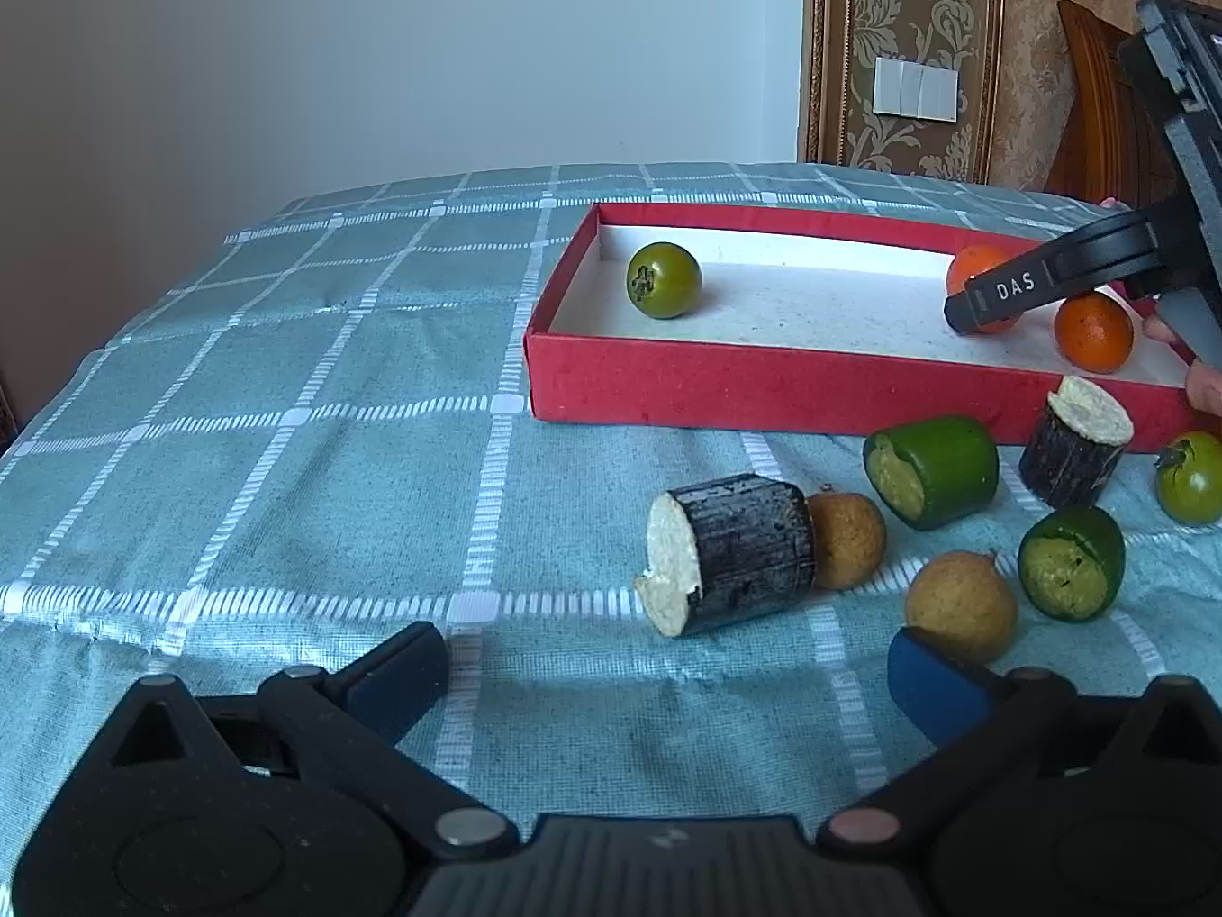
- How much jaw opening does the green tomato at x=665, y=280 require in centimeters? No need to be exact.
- 3 cm.
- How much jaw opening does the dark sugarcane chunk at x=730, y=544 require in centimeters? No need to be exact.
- 4 cm.
